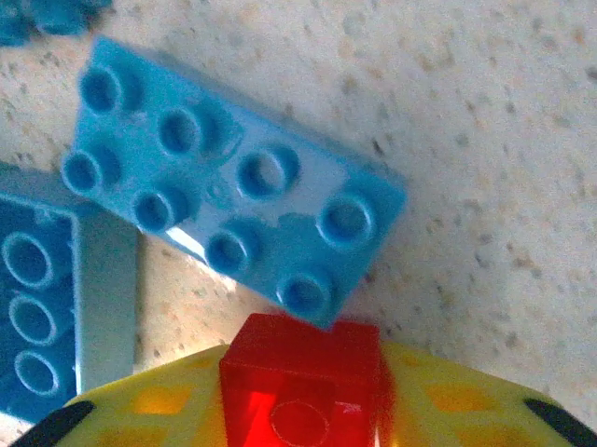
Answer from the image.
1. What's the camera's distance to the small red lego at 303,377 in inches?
Roughly 3 inches.
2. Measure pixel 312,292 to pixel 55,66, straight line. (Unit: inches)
Roughly 3 inches.
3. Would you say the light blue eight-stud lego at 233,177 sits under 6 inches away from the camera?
Yes.
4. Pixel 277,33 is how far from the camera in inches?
Roughly 3 inches.
